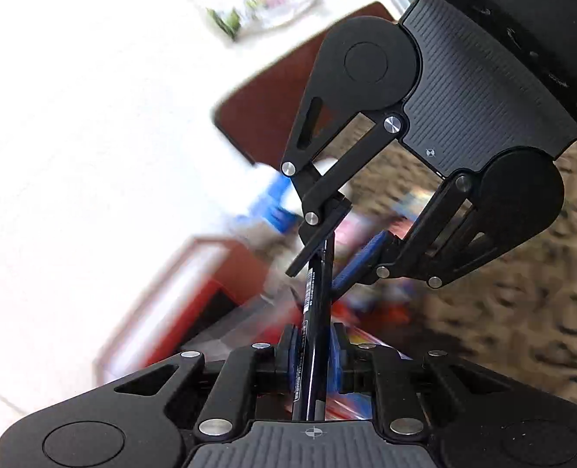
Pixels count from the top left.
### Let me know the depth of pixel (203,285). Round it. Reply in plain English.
38cm from the camera.

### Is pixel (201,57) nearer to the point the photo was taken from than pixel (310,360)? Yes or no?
No.

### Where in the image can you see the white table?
(59,133)

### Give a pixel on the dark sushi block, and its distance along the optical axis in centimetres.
I'd need a view that shows the dark sushi block, and this one doesn't.

